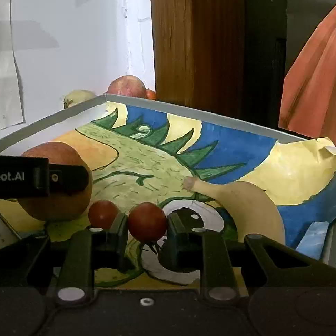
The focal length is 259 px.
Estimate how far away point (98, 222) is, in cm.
18.6
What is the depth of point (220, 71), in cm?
46.0
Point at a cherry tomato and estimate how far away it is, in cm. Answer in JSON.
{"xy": [147, 221], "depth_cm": 12.2}
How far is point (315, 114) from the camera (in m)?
0.475
